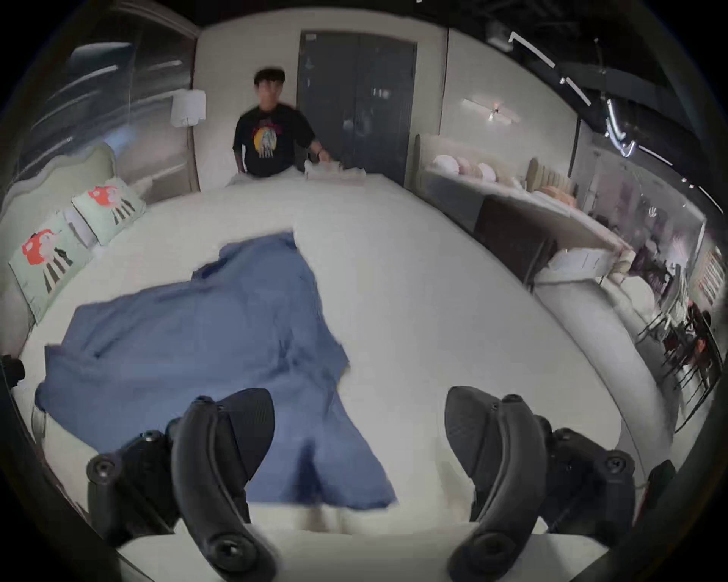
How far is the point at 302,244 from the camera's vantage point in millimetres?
421

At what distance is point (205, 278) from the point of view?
0.31 metres

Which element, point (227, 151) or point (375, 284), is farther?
point (227, 151)

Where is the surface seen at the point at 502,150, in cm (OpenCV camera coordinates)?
(222.3, -228.0, 249.2)

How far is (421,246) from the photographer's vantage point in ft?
1.49

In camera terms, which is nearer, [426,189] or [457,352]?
[457,352]

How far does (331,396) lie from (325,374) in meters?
0.03

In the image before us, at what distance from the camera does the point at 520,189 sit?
2356 mm

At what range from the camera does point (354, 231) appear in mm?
489

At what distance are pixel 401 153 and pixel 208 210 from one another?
2633mm

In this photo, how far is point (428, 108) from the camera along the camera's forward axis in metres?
2.08

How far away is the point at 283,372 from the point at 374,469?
0.13m

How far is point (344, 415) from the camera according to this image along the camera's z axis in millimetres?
179

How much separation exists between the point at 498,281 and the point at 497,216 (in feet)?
4.29

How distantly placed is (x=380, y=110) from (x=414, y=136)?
569 mm

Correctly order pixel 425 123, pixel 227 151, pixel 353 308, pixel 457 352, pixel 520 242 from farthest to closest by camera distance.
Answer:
1. pixel 425 123
2. pixel 227 151
3. pixel 520 242
4. pixel 353 308
5. pixel 457 352

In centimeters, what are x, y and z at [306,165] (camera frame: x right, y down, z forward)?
(-28.5, -62.6, 92.2)

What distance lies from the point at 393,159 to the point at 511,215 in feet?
6.31

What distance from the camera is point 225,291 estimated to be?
0.939 feet

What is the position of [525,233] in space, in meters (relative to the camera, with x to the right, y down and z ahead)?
(1.033, -0.377, 1.094)

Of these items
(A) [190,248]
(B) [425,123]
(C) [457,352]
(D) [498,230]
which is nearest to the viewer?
(C) [457,352]

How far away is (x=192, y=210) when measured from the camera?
666 mm
